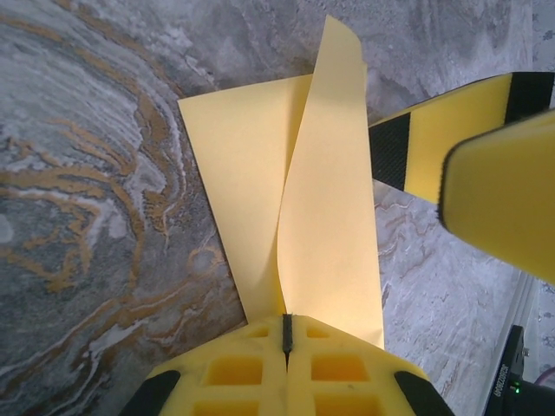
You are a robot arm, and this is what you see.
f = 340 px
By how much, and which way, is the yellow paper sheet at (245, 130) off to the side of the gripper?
Left by 0.011 metres.
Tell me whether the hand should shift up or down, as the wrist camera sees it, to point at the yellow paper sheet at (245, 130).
Up.
